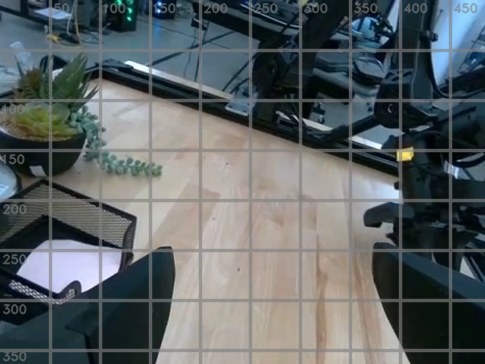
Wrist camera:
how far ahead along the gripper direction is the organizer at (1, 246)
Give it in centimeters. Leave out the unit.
17.5
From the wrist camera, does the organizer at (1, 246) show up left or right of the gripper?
left
